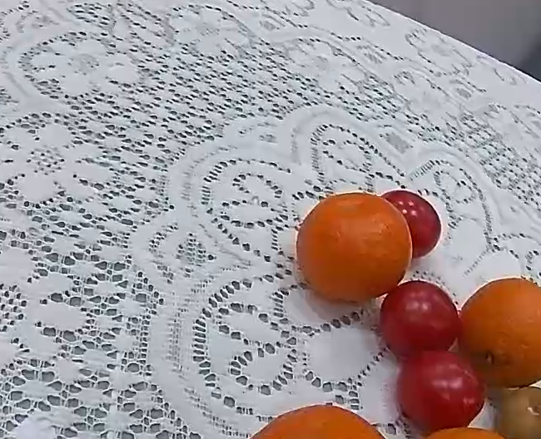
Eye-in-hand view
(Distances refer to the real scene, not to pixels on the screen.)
The distance separating the spot at (424,81) and the spot at (47,274) is roughly 0.309 meters.
The distance separating the spot at (24,389) and the spot at (15,7) is roughly 0.233 meters.
The distance separating the spot at (2,373) and the spot at (86,384) is roughly 0.028 meters.
The camera is separated from the spot at (203,46) by 0.347 meters.
The camera sees the spot at (47,274) at a depth of 0.206 meters.
The distance between the lens and the spot at (424,81) is 0.424 meters.
The distance from the camera to the spot at (86,384) is 0.186 meters.
